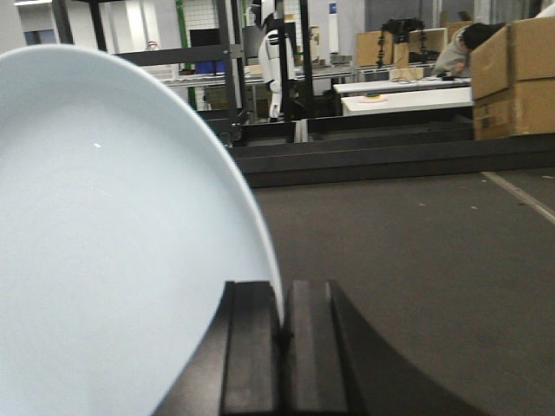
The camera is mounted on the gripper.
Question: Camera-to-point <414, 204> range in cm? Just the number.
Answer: 90.8

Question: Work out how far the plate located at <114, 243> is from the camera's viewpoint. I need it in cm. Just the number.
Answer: 16.1

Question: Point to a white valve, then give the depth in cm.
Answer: not in frame

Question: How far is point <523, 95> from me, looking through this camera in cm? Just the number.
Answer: 97.4

